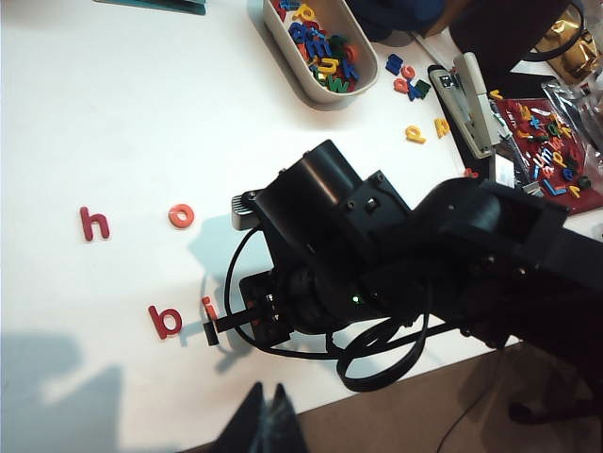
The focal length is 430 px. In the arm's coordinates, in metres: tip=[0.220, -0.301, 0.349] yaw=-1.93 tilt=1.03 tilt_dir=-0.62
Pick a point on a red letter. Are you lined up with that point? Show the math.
Red letter: pixel (157, 318)
Spot straight below the gripper: (135, 430)
Offset right in the picture ~ 0.000 m
Offset up in the picture ~ 0.092 m
Picture right, in the arm's axes = (cos(yaw), sin(yaw)) = (cos(-1.93), sin(-1.93)) = (-0.352, -0.936)
Picture up, in the arm's axes = (-sin(yaw), cos(yaw)) = (0.936, -0.352)
Move = offset right * picture right + offset up * picture up = 0.000 * (-0.352, -0.936) + 0.092 * (0.936, -0.352) = (0.086, -0.032) m
Goal = tip + move = (0.220, -0.301) + (0.086, -0.032) = (0.306, -0.333) m
Length of the move = sqrt(0.086**2 + (-0.032)**2) = 0.092 m
Lined up (within 0.02 m)? 0.092 >= 0.02, so no
